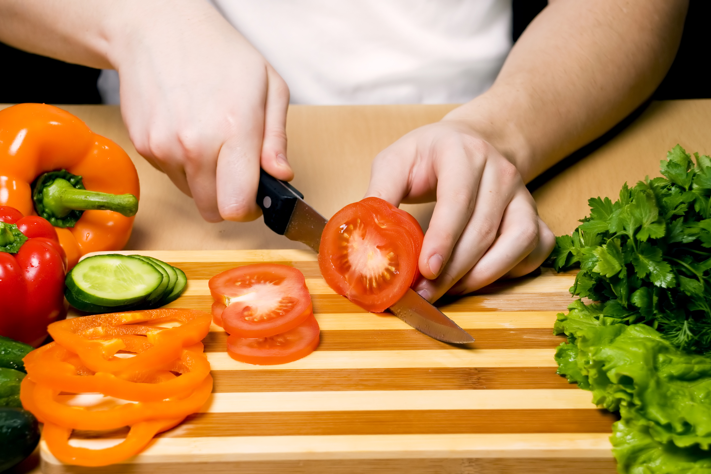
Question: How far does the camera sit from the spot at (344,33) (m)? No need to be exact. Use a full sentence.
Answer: The depth of the spot at (344,33) is 0.70 meters.

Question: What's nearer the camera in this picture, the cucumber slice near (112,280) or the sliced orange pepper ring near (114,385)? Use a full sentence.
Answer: Looking at the cucumber slice near (112,280) and the sliced orange pepper ring near (114,385), the camera sits closer to the sliced orange pepper ring.

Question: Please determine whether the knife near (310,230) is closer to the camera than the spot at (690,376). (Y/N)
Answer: N

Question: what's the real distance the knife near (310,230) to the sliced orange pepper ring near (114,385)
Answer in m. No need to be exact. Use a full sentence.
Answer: The Euclidean distance from the knife near (310,230) to the sliced orange pepper ring near (114,385) measures 0.17 meters.

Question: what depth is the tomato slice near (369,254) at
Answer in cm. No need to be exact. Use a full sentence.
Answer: Measured from the camera, the tomato slice near (369,254) is 52 centimeters away.

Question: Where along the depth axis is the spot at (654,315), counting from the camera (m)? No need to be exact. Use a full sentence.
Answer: The spot at (654,315) is at a depth of 0.46 meters.

